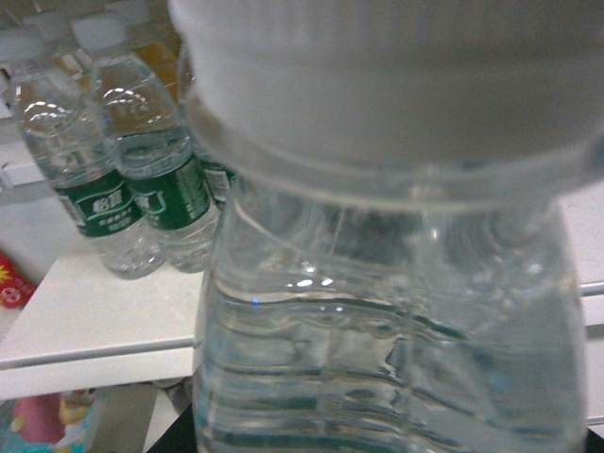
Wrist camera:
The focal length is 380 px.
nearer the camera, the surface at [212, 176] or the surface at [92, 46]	The surface at [92, 46].
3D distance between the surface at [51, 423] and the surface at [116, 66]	0.472 m.
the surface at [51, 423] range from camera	0.489 m.
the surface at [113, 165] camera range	0.314 m.
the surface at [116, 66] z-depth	0.261 m.
